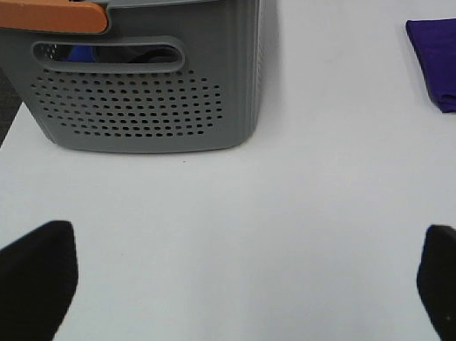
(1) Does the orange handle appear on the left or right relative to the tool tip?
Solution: left
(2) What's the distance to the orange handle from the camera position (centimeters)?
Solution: 31.2
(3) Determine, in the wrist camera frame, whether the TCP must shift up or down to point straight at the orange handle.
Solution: up
